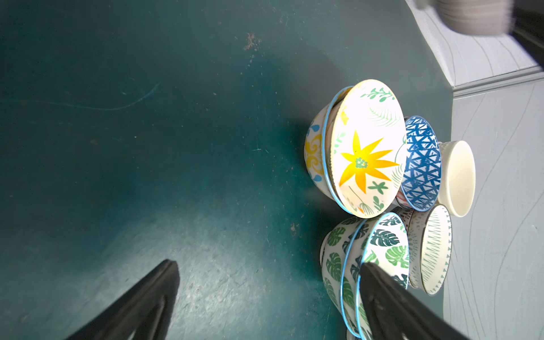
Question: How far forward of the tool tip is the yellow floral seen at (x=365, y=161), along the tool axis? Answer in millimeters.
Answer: 140 millimetres

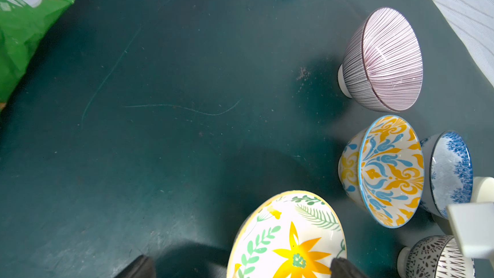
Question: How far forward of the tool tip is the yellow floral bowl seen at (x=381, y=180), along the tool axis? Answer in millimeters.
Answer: 150 millimetres

